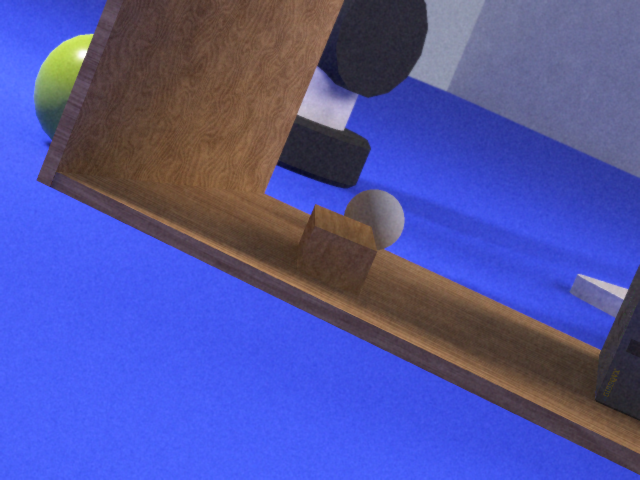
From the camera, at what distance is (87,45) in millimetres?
748

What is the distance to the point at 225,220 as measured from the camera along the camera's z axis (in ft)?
2.343

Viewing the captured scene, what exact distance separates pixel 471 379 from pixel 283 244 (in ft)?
0.475

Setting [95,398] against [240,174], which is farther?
[240,174]

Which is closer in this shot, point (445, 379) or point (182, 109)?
point (445, 379)

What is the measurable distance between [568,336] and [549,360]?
0.336 feet

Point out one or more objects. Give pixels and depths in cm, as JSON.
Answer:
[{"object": "ball", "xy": [378, 215], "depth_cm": 79.2}]

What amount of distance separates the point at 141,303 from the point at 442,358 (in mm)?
132

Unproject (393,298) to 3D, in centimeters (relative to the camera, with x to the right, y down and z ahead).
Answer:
(3.1, 2.4, 69.3)

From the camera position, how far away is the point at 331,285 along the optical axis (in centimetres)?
66.0

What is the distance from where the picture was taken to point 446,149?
2165mm

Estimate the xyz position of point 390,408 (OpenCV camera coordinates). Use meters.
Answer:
(0.022, 0.053, 0.518)

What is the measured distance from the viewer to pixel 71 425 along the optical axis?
0.369 meters

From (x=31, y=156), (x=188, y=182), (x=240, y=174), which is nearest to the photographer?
(x=31, y=156)

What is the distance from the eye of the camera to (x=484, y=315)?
0.754 metres

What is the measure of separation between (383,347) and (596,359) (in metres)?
0.186

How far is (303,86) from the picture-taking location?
84.9cm

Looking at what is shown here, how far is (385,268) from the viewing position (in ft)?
2.533
